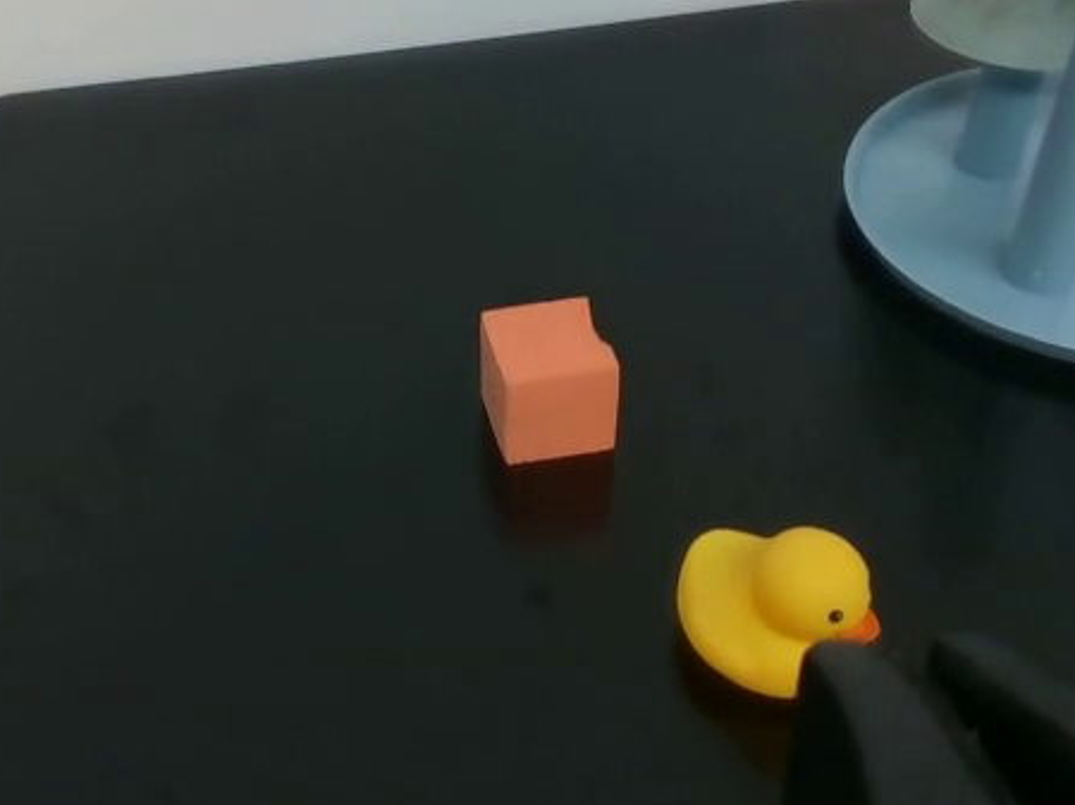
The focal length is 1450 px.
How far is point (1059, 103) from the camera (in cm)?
51.2
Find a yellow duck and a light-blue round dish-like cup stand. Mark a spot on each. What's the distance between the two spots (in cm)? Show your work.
Yellow duck: pixel (758, 598), depth: about 41.2 cm
Light-blue round dish-like cup stand: pixel (975, 194), depth: about 59.6 cm
Gap across the image: about 19.5 cm
Depth gap = 59.6 - 41.2 = 18.4 cm
Distance = sqrt(gap across the image^2 + depth gap^2) = sqrt(19.5^2 + 18.4^2) = 26.8 cm
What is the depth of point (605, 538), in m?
0.469
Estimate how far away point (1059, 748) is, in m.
0.095
